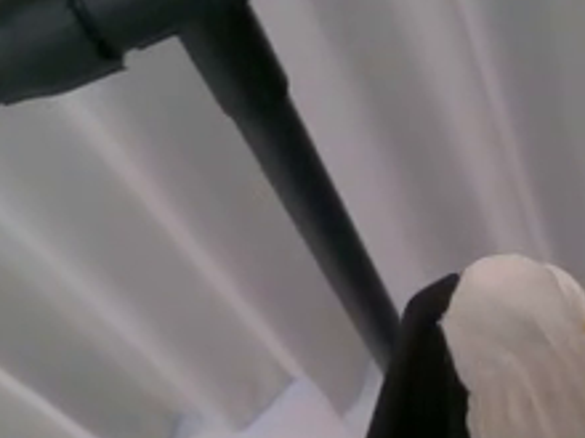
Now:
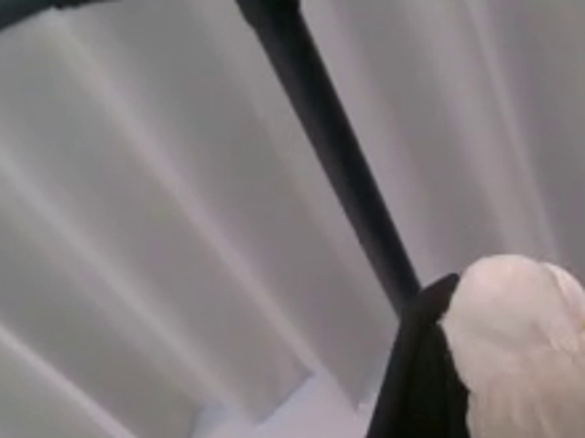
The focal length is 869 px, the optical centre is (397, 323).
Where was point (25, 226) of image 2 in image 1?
out of view
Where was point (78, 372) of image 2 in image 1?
[50, 386]
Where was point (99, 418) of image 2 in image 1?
[74, 431]
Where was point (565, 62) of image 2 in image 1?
[561, 60]
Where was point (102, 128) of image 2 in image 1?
[67, 137]
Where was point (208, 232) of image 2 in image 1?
[184, 240]
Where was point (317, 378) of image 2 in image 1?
[300, 384]
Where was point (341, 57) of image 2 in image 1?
[324, 58]
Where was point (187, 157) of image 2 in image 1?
[159, 166]
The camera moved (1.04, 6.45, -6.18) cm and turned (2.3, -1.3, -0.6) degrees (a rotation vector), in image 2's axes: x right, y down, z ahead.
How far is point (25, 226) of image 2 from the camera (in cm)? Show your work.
Match in image 1: out of view, so can't triangulate
Depth ≈ 119.8 cm
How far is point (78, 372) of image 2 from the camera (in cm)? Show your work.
Match in image 1: (50, 386)
Lens distortion: small
With the camera's turn undone = (50, 386) rotated by (-2.3, 1.3, 0.6) degrees = (71, 417)
Shift in y = 417 - 372 = 45 px
Pixels from centre = 417 - 323 = 94 px
Depth = (focal length · move down - pixels from centre · move ahead) / shift = (869 · 6.45 - 94 · (-6.18)) / 45 = (5605.05 - (-580.92)) / 45 = 6185.97 / 45 = 137.5 cm
